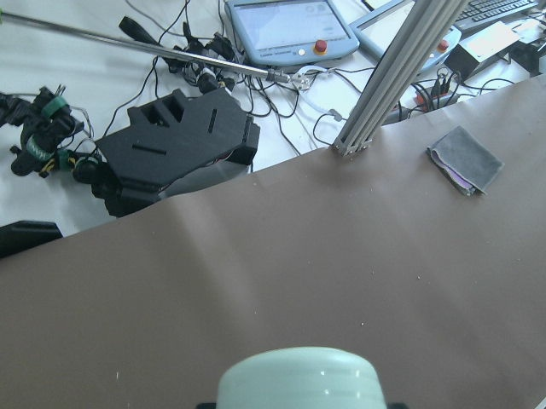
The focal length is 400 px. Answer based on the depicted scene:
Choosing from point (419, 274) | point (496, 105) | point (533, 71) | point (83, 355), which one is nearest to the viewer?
point (83, 355)

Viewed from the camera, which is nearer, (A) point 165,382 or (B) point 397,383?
(A) point 165,382

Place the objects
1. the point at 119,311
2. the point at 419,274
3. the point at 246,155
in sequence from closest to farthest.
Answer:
the point at 119,311 < the point at 419,274 < the point at 246,155

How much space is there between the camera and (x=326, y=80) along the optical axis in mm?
967

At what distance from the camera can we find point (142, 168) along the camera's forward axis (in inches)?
23.99

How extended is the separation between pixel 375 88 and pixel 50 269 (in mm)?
527

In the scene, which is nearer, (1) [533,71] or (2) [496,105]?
(2) [496,105]

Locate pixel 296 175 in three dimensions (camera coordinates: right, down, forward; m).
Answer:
(0.040, -0.054, 0.693)

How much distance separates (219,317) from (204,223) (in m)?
0.145

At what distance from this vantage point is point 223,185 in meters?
0.651

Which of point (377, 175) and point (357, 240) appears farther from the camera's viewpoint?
point (377, 175)

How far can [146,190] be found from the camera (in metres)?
0.604

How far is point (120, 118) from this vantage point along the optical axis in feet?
2.527

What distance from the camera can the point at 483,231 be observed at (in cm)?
72.5

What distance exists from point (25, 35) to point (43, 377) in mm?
697

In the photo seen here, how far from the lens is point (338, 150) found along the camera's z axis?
728mm

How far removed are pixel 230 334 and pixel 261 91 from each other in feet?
1.858

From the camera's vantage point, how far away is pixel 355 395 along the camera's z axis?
112 millimetres

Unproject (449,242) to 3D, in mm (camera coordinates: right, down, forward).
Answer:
(309, 63, 697)

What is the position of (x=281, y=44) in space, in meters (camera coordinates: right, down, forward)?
(0.020, -0.388, 0.949)

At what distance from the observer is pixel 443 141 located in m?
0.791

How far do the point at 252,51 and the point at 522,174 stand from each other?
643 millimetres

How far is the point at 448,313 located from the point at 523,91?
0.643 meters
